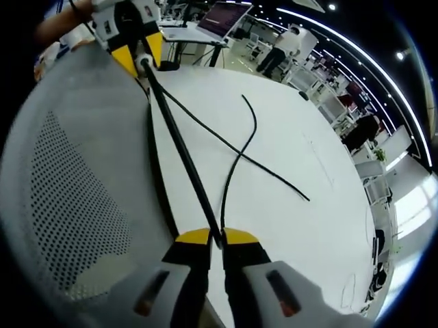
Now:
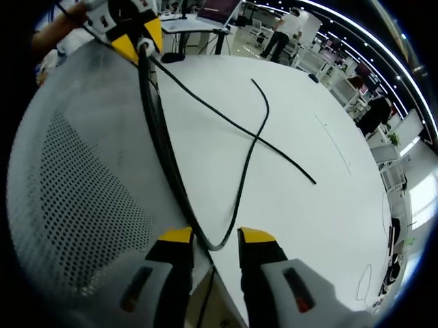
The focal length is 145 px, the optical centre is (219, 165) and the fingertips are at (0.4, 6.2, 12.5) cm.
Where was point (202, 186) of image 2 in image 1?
[184, 198]
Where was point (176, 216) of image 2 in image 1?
[158, 224]
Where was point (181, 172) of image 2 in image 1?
[164, 183]
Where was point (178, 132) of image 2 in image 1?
[165, 143]
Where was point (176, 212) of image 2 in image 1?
[159, 221]
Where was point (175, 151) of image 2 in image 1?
[160, 161]
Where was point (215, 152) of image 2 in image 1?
[199, 165]
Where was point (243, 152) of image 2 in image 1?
[227, 167]
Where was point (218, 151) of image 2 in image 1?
[202, 164]
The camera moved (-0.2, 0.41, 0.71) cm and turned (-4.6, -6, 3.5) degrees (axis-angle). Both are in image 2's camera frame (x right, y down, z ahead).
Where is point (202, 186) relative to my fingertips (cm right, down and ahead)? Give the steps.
Same point in image 1: (184, 198)
Lens distortion: small
With the camera's turn undone = (184, 198) rotated by (4.6, 6, -3.5) degrees = (202, 187)
Shift in y = 187 - 186 = 1 px, too small to triangulate
Depth ~ 25.9 cm
Right of the camera = (x - centre x) * depth / focal length = (202 - 219) * 25.9 / 145 = -3.0 cm
Down from the camera = (y - centre y) * depth / focal length = (186 - 165) * 25.9 / 145 = 3.8 cm
From the fingertips = (right, down, depth) - fingertips = (-3.0, 3.8, 25.9) - (0.4, 6.2, 12.5) = (-3.4, -2.4, 13.4) cm
If I closed now, would that point be between the fingertips? no
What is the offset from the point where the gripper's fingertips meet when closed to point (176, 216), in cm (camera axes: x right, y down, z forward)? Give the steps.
Same point in image 1: (158, 224)
Lens distortion: too large to triangulate
Depth ~ 21.2 cm
Right of the camera ~ -6.8 cm
Down from the camera ~ 8.0 cm
From the fingertips = (right, down, depth) - fingertips = (-6.8, 8.0, 21.2) - (0.4, 6.2, 12.5) = (-7.2, 1.8, 8.7) cm
If I closed now, would that point be between the fingertips? no
